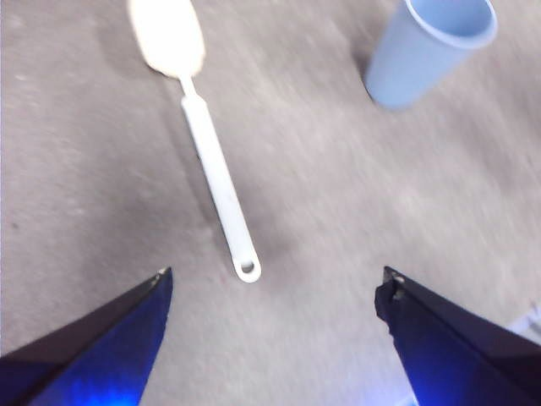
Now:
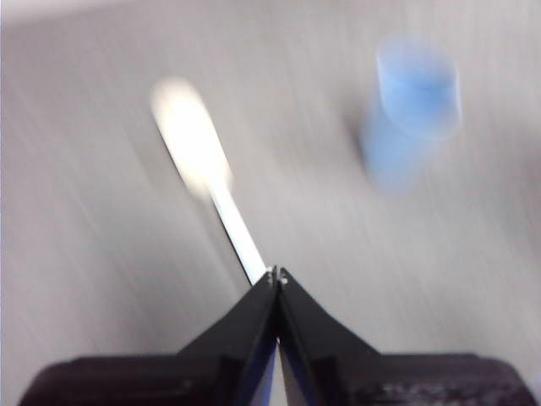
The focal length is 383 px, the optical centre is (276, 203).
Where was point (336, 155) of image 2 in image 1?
[336, 70]
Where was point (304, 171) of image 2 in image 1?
[297, 83]
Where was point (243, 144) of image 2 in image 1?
[229, 39]
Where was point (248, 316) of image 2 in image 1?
on the gripper
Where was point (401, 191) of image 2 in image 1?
[402, 124]
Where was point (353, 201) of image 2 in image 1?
[347, 128]
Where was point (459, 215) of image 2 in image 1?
[458, 159]
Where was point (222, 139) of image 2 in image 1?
[206, 29]
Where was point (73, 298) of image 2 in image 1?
[8, 193]
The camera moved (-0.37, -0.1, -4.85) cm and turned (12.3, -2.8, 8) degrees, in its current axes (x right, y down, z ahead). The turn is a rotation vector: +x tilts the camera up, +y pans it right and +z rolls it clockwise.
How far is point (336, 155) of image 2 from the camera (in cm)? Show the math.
Match in image 1: (336, 70)
Lens distortion: small
Without the rotation = (336, 70) rotated by (-12.3, 2.8, -8) degrees = (339, 148)
Shift in y = 148 - 155 = -7 px, too small to triangulate
Depth ≈ 47.9 cm
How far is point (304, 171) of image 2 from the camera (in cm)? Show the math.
Match in image 1: (297, 83)
Lens distortion: small
Without the rotation = (297, 83) rotated by (-12.3, 2.8, -8) degrees = (304, 165)
Shift in y = 165 - 171 = -6 px, too small to triangulate
Depth ≈ 45.8 cm
